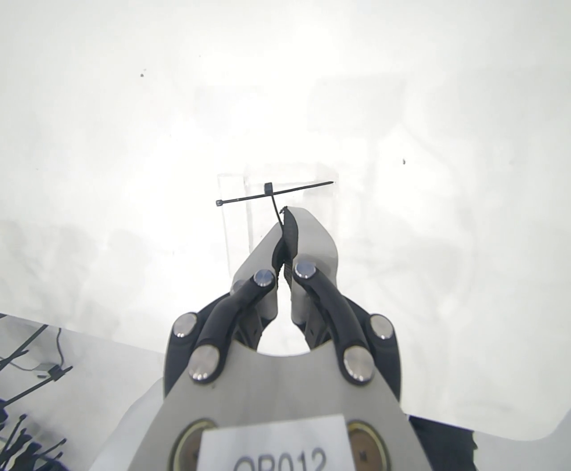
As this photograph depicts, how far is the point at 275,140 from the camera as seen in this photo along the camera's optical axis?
17.7 centimetres

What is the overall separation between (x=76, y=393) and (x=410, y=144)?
11.582ft

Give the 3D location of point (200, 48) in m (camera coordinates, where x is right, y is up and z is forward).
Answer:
(-0.074, 0.147, 0.165)

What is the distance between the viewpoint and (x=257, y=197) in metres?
0.196

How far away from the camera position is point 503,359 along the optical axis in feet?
0.630

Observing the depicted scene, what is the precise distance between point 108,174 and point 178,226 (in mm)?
100

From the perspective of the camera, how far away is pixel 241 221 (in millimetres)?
209

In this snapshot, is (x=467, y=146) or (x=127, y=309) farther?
(x=127, y=309)

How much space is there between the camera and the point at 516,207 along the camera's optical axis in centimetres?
15.4

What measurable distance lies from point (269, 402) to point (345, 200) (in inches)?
6.02

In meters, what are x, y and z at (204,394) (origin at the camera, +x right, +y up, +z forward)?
(-0.026, -0.052, 0.061)

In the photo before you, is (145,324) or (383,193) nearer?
(383,193)

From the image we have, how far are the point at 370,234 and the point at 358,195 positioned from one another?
0.039 m

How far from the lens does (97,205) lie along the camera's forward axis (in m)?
0.243

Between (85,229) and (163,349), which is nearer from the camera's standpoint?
(85,229)

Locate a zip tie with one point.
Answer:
(267, 187)

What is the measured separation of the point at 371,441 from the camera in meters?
0.055

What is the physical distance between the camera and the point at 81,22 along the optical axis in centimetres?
17.7
